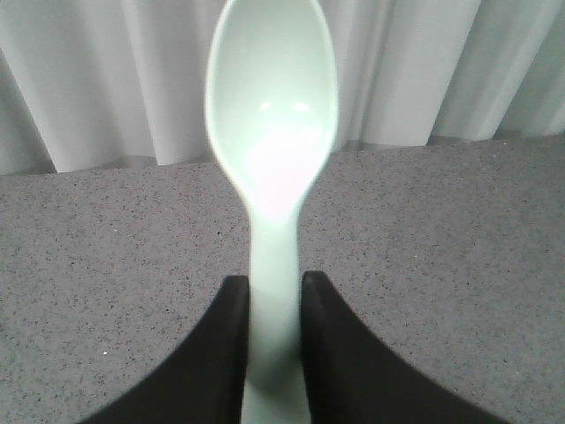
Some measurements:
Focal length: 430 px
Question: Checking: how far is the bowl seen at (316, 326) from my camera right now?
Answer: can't see any bowl

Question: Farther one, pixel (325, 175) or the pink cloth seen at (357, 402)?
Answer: not in the image

Question: Point to the short pale mint-green plastic spoon, then give the depth in cm.
Answer: (274, 132), 11.8 centimeters

